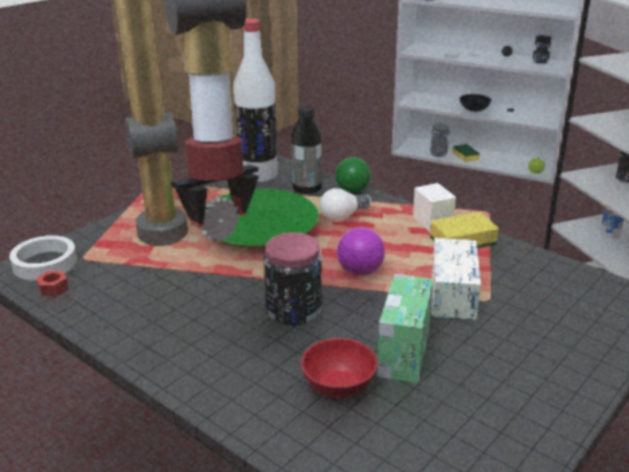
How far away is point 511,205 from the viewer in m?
2.689

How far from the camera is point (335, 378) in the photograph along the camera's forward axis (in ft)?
3.064

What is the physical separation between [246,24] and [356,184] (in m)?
0.347

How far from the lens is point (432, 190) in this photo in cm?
127.0

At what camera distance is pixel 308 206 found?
1301mm

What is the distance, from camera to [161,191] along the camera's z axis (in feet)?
3.920

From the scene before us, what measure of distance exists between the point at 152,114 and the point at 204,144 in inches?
15.85

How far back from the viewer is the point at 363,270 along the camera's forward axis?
1.108 metres

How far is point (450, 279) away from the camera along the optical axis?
1.022m

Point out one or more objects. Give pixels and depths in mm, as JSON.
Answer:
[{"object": "bottle", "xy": [256, 106], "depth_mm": 1366}, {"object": "bulb", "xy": [342, 205], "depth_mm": 1260}]

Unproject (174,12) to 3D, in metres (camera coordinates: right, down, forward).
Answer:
(-0.135, -0.215, 0.716)

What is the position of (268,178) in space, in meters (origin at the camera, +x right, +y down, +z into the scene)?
(-0.090, -0.113, 1.445)

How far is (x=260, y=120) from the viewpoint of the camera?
4.530ft
